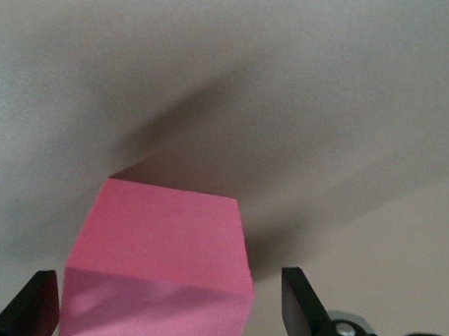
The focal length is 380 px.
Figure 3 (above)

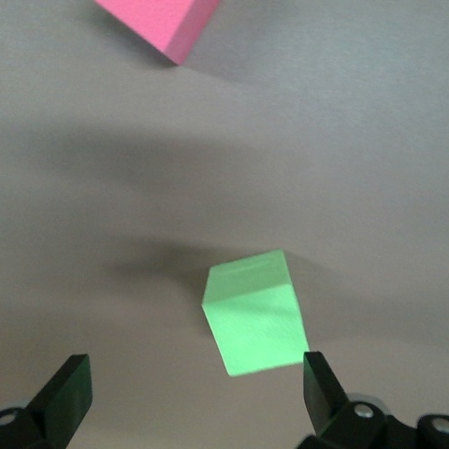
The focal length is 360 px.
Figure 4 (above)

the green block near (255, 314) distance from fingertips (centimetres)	7
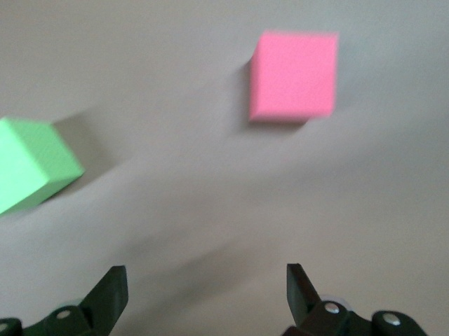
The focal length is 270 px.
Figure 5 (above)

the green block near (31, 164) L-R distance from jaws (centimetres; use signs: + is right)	-15
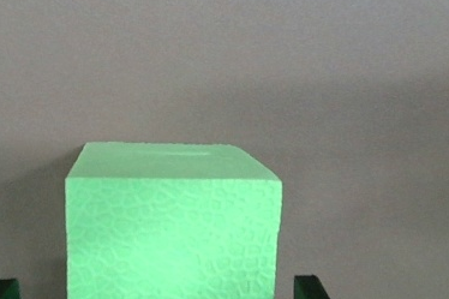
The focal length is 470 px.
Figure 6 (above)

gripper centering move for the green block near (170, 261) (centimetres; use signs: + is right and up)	[+0, +2]
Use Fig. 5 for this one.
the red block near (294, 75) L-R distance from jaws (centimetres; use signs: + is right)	+7
